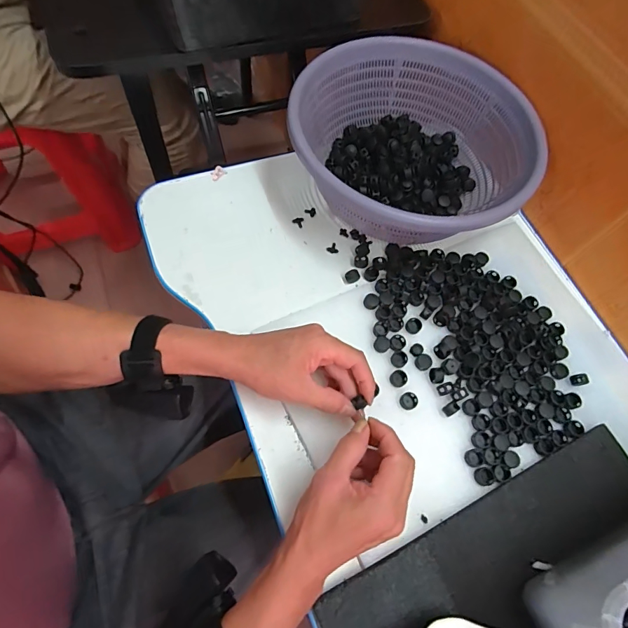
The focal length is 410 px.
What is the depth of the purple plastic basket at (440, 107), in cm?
50.6
